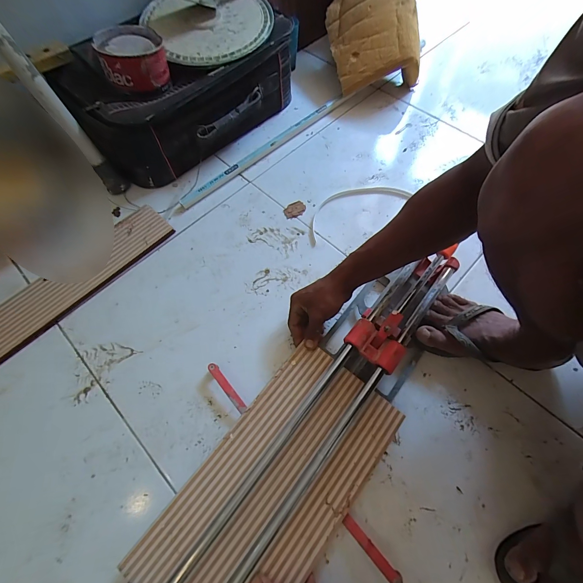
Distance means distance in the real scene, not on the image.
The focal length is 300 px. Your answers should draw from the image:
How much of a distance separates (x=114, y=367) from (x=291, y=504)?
0.373m

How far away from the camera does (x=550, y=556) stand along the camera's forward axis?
15.27 inches

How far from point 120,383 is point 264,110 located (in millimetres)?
706

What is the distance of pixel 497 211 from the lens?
23.0cm

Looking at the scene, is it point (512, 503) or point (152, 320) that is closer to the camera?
point (512, 503)

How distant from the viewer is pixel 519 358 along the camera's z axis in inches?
18.04

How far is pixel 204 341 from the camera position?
0.545 m

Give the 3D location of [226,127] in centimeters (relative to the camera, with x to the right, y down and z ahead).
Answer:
(-14.9, -37.9, 68.3)

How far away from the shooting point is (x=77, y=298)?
0.583m

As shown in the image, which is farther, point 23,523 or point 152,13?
point 152,13

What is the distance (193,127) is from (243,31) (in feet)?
0.877

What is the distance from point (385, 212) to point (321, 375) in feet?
1.306

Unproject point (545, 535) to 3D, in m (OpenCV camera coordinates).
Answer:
(0.349, 0.335, 0.407)

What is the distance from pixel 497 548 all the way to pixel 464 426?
152mm

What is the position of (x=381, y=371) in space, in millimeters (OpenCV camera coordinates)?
(133, 118, 438)

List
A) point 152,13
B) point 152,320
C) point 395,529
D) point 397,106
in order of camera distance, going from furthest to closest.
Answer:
point 397,106 > point 152,13 > point 152,320 > point 395,529

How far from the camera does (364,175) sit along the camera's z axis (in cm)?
71.8

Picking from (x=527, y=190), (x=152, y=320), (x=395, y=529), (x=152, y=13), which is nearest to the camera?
(x=527, y=190)

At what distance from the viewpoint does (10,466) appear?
465 millimetres

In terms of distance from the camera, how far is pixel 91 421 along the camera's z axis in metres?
0.492

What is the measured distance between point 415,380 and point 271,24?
2.746ft

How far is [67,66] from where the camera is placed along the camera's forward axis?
0.595m

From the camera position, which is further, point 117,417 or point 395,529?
point 117,417
